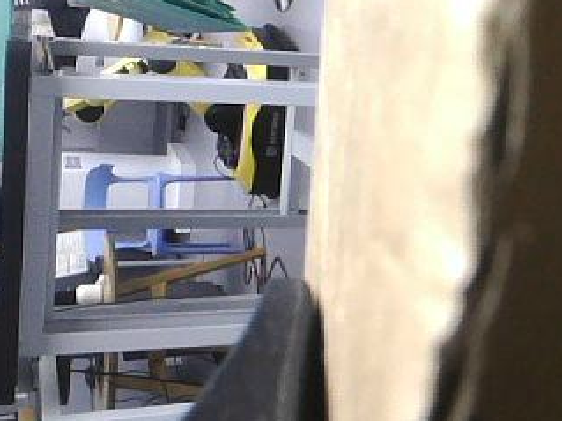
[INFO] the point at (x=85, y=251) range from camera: 3.42 m
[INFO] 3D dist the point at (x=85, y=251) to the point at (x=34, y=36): 1.73 m
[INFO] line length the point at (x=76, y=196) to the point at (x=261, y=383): 3.75 m
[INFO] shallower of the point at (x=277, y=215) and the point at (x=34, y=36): the point at (x=34, y=36)
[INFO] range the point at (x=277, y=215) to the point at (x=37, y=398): 1.09 m
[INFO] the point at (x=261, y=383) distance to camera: 0.09 m
